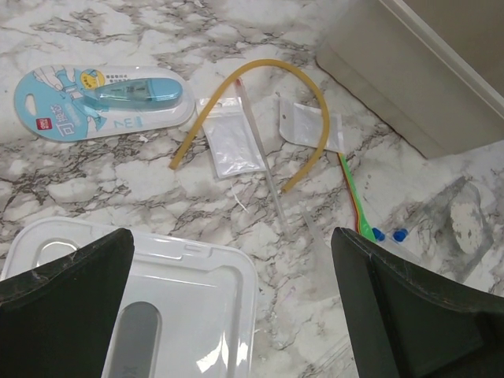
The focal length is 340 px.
Would the gripper still be short of the white lid @ (192, 277) after advancing 9.6 centimeters in the direction it points? True or false? False
From the wrist camera view, is the white lid @ (192, 277) on the gripper's left side? True or false? True
